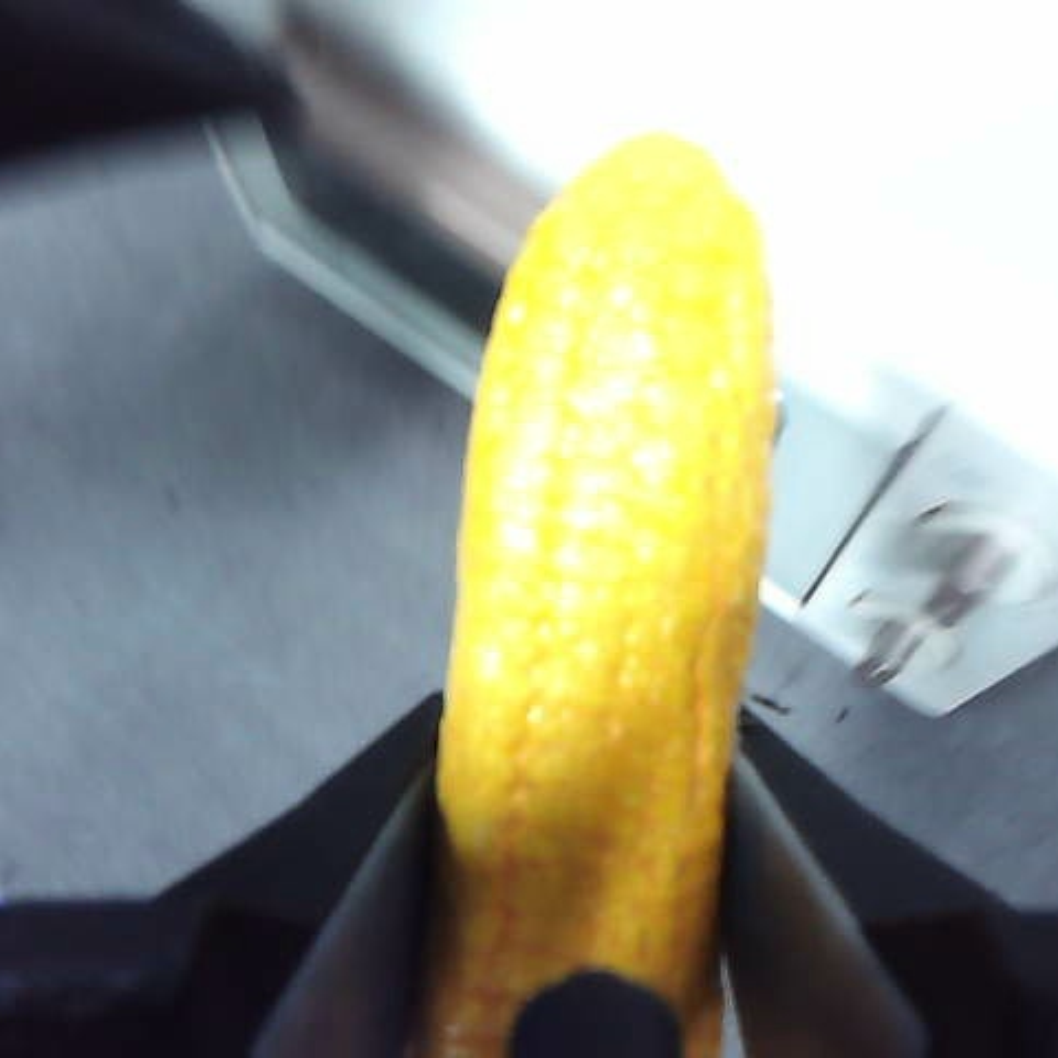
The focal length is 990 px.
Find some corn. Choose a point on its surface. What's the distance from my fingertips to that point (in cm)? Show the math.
Where the fingertips would meet: at (578, 717), depth ≈ 13.4 cm
Corn: at (607, 574), depth ≈ 9.1 cm
Ahead = object depth - fingertip depth = 9.1 - 13.4 = -4.3 cm
Right of the fingertips ≈ 0.3 cm
Down from the fingertips ≈ -2.1 cm
Distance = √(ahead² + right² + down²) = √((-4.3)² + 0.3² + (-2.1)²) = 4.8 cm
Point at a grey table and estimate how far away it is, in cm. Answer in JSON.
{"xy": [124, 532], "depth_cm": 43.3}
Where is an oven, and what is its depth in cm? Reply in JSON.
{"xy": [959, 265], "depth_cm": 24.2}
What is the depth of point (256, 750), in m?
0.40
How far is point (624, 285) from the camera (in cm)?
9.4
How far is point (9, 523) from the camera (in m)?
0.43
